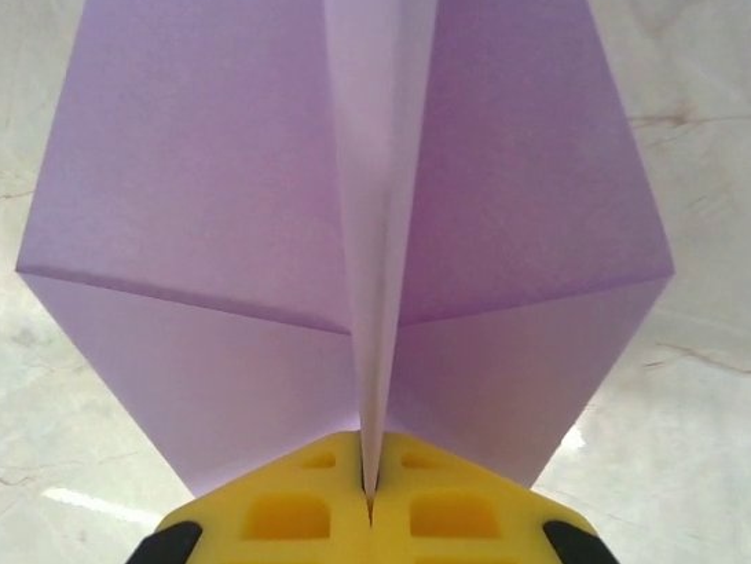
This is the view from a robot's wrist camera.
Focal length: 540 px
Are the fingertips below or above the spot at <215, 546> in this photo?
In the photo, the fingertips are above the spot at <215, 546>.

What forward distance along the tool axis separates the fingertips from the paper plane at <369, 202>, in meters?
That'd be 0.027 meters.

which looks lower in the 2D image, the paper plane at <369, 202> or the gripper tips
In the 2D image, the gripper tips appear lower than the paper plane at <369, 202>.

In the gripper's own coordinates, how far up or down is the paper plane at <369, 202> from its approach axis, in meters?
Move 0.038 meters up.

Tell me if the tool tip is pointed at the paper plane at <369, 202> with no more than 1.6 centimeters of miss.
No

